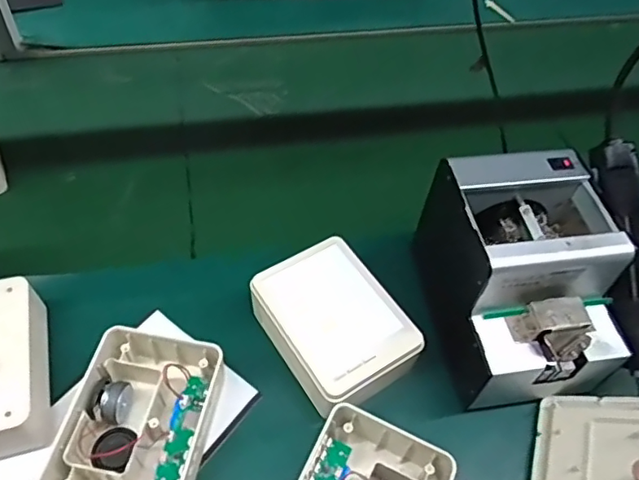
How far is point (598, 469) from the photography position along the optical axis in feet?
1.428

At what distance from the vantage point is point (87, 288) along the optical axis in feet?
1.789

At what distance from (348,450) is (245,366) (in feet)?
0.409

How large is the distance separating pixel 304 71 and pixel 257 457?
53.8cm

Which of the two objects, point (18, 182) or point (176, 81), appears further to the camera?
point (176, 81)

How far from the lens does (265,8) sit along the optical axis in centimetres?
95.1

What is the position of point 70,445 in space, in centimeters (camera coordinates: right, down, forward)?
(-19.0, 15.7, 42.5)

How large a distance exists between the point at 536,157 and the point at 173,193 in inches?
15.66

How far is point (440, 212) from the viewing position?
49.8 centimetres

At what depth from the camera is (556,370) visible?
0.456 metres

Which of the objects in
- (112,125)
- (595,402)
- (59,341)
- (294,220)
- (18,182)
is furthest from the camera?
(112,125)

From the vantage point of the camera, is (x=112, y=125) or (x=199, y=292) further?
(x=112, y=125)

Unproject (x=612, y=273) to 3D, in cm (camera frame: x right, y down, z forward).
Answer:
(24.2, 2.8, 46.5)

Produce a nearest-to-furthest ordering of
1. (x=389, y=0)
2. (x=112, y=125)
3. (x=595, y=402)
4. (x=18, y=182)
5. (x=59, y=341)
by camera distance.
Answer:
(x=595, y=402), (x=59, y=341), (x=18, y=182), (x=112, y=125), (x=389, y=0)

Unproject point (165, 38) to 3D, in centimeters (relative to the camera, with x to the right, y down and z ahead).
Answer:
(-26.5, -34.6, 95.6)

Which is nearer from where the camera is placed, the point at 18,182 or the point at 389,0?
the point at 18,182

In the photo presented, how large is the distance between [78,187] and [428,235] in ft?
1.386

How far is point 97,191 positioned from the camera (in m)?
0.667

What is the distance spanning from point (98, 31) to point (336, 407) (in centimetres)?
78.3

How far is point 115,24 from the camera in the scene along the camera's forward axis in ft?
3.065

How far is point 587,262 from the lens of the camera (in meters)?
0.433

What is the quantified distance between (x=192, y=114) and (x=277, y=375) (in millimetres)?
399

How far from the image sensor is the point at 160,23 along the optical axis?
37.29 inches
